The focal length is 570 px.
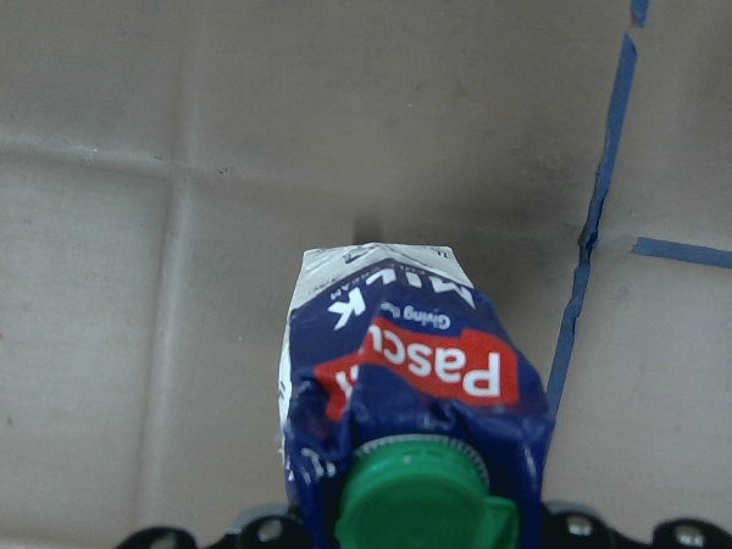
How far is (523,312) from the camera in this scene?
333 mm

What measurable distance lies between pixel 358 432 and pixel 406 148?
0.729 ft

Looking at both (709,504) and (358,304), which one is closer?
(358,304)

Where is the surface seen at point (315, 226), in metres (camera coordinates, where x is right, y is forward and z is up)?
(-0.029, 0.319, 0.027)

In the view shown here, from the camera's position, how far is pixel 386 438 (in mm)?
119

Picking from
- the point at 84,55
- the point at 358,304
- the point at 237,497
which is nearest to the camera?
the point at 358,304

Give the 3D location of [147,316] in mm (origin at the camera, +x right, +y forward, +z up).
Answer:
(-126, 325, -24)

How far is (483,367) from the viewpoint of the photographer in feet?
0.441

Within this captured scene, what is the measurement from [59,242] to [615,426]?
34.5 cm

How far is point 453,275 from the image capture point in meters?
0.208

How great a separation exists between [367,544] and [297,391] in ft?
0.117

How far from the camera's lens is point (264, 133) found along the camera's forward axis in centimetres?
30.9

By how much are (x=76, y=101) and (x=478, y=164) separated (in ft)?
0.726

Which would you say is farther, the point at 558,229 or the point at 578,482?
the point at 578,482

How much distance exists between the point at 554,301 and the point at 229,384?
0.197 metres

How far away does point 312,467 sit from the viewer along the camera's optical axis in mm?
116

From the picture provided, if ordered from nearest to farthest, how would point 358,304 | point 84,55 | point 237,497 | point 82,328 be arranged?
1. point 358,304
2. point 84,55
3. point 82,328
4. point 237,497

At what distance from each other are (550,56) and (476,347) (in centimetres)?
23.0

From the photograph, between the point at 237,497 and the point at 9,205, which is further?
the point at 237,497

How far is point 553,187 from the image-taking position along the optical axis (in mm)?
321

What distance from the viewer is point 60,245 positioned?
316 millimetres

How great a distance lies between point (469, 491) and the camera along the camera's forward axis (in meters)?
0.114

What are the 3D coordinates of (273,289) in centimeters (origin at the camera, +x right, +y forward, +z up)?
(-5.3, 32.5, -0.9)
